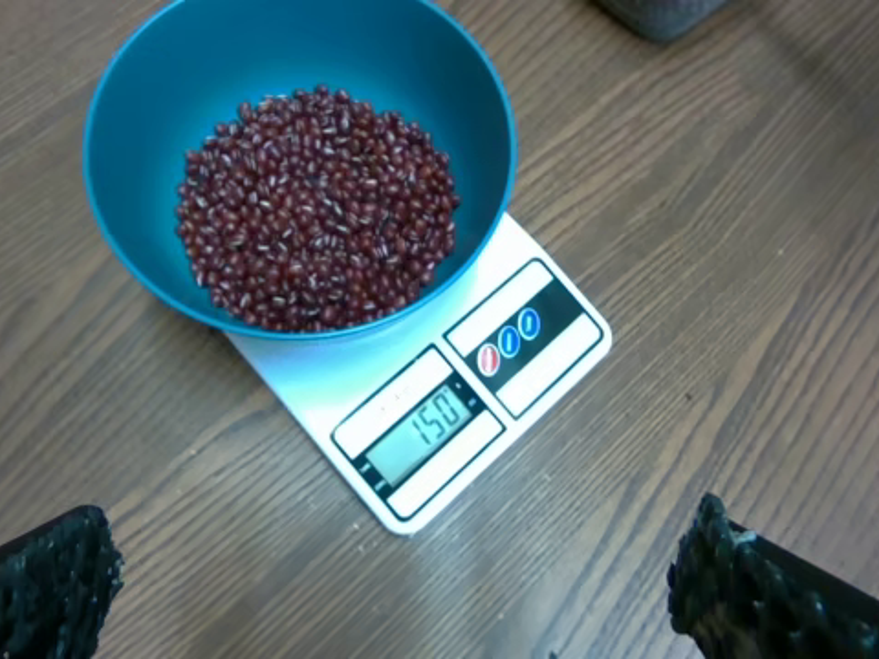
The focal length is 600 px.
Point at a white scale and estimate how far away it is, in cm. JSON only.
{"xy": [414, 396], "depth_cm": 28.9}
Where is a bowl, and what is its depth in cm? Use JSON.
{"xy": [218, 54], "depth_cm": 27.2}
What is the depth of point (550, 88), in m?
0.369
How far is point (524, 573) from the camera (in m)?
0.285
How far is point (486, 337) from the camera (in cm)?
29.9
